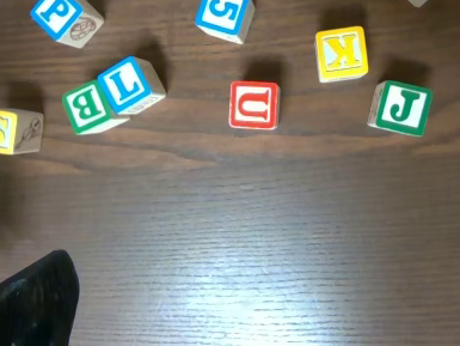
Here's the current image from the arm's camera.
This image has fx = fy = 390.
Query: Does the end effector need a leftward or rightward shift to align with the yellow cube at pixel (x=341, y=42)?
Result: Right!
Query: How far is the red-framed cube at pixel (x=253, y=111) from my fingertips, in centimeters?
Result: Around 16.4 cm to the red-framed cube at pixel (x=253, y=111).
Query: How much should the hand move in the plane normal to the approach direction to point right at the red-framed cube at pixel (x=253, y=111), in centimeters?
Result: To line the gripper up with the red-framed cube at pixel (x=253, y=111) in its own frame, it should move 0.4 cm left and 2.4 cm down.
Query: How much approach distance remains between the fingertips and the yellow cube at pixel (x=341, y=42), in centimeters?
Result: 17.3 cm ahead.
